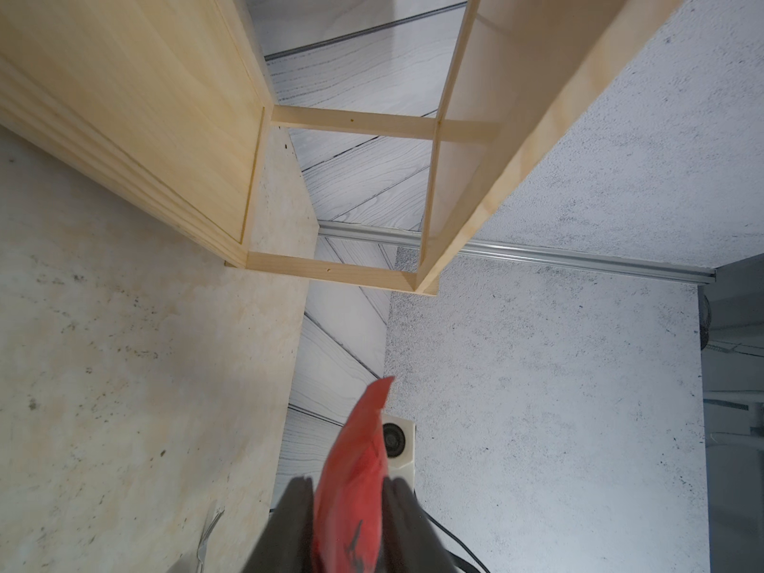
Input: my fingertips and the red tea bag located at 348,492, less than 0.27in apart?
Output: No.
